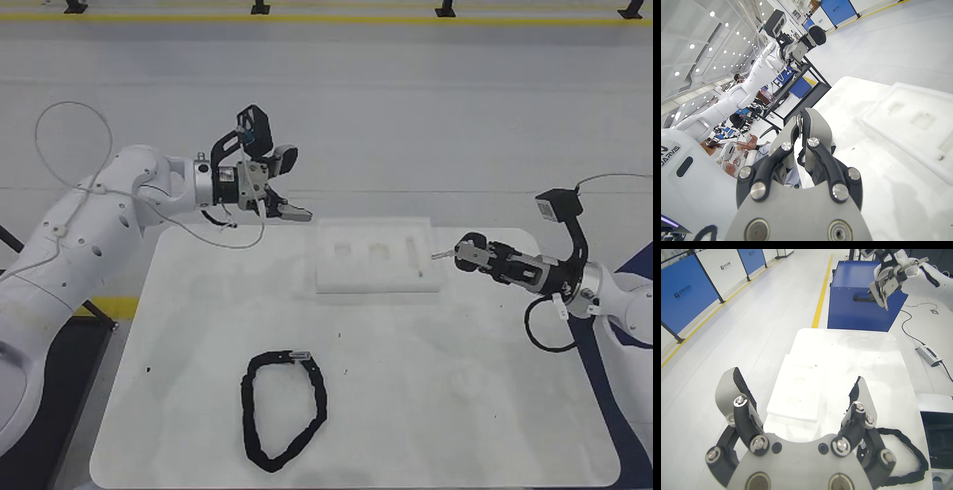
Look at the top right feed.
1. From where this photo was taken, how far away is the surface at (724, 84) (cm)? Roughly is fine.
532 cm.
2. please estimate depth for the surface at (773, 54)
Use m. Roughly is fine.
0.44 m.
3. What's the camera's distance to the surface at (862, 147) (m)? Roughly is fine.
0.41 m.
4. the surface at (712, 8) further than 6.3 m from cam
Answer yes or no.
No.
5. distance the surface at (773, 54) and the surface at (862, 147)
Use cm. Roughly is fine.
51 cm.
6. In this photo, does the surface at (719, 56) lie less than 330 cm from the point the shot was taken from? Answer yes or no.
No.
